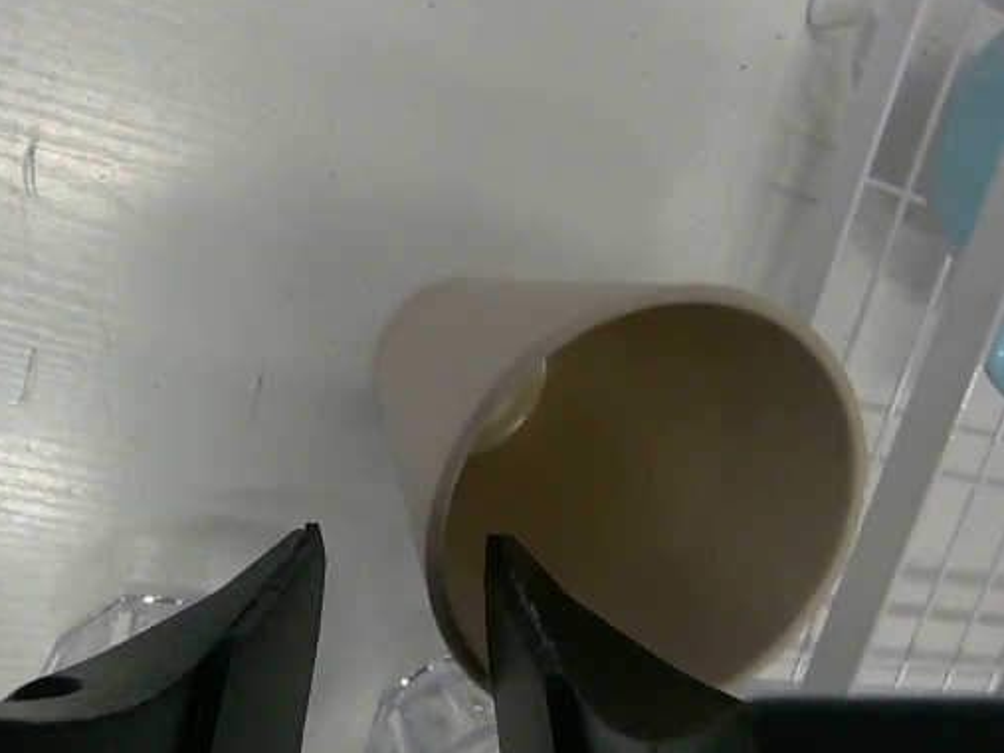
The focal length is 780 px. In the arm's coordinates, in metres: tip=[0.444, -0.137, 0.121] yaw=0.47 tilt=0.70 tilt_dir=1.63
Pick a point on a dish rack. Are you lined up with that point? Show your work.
Dish rack: at (947, 601)
Spot straight below the gripper: (309, 431)
Error right in the picture ≈ 0.296 m
Error up in the picture ≈ -0.098 m
Picture right, in the arm's axes = (cos(yaw), sin(yaw)) = (cos(0.47), sin(0.47)) = (0.892, 0.453)
Picture up, in the arm's axes = (-sin(yaw), cos(yaw)) = (-0.453, 0.892)
Move = error right * picture right + error up * picture up = 0.296 * (0.892, 0.453) + (-0.098) * (-0.453, 0.892) = (0.308, 0.047) m
Target = tip + move = (0.444, -0.137) + (0.308, 0.047) = (0.752, -0.090) m
Distance to move = sqrt(0.308^2 + 0.047^2) = 0.312 m
Lined up (within 0.02 m)? 0.312 >= 0.02, so no
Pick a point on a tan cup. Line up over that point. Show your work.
Tan cup: at (662, 436)
Spot straight below the gripper: (309, 431)
Error right in the picture ≈ 0.075 m
Error up in the picture ≈ 0.011 m
Picture right, in the arm's axes = (cos(yaw), sin(yaw)) = (cos(0.47), sin(0.47)) = (0.892, 0.453)
Picture up, in the arm's axes = (-sin(yaw), cos(yaw)) = (-0.453, 0.892)
Move = error right * picture right + error up * picture up = 0.075 * (0.892, 0.453) + 0.011 * (-0.453, 0.892) = (0.062, 0.044) m
Target = tip + move = (0.444, -0.137) + (0.062, 0.044) = (0.506, -0.093) m
Distance to move = sqrt(0.062^2 + 0.044^2) = 0.076 m
Lined up already (within 0.02 m)? 0.076 >= 0.02, so no
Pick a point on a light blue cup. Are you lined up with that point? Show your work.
Light blue cup: at (983, 106)
Spot straight below the gripper: (309, 431)
Error right in the picture ≈ 0.190 m
Error up in the picture ≈ 0.100 m
Picture right, in the arm's axes = (cos(yaw), sin(yaw)) = (cos(0.47), sin(0.47)) = (0.892, 0.453)
Picture up, in the arm's axes = (-sin(yaw), cos(yaw)) = (-0.453, 0.892)
Move = error right * picture right + error up * picture up = 0.190 * (0.892, 0.453) + 0.100 * (-0.453, 0.892) = (0.124, 0.175) m
Target = tip + move = (0.444, -0.137) + (0.124, 0.175) = (0.568, 0.038) m
Distance to move = sqrt(0.124^2 + 0.175^2) = 0.214 m
Lined up (within 0.02 m)? 0.214 >= 0.02, so no
